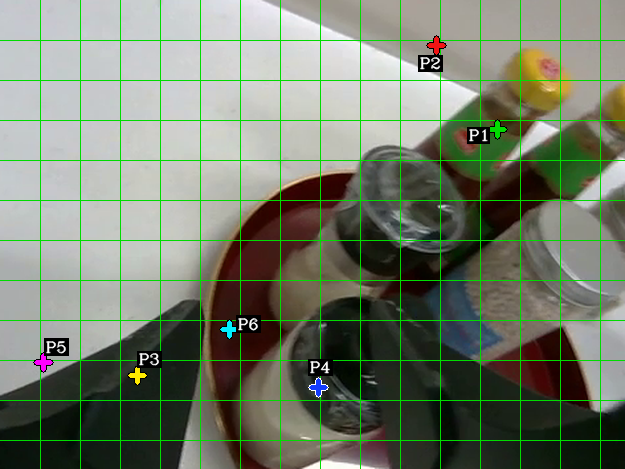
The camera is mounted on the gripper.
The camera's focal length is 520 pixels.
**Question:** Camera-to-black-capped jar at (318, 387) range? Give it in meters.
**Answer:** 0.210

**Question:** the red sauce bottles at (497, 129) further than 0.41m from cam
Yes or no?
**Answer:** No.

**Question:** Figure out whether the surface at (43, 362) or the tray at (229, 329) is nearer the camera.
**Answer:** surface at (43, 362)

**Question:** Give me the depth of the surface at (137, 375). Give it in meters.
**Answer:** 0.090

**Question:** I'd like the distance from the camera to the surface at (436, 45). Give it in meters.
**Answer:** 0.613

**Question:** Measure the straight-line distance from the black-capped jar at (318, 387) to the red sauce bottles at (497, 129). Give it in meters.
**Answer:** 0.161

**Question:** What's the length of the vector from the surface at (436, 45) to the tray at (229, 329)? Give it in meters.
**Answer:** 0.449

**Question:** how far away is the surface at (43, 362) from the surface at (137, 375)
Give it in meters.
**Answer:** 0.215

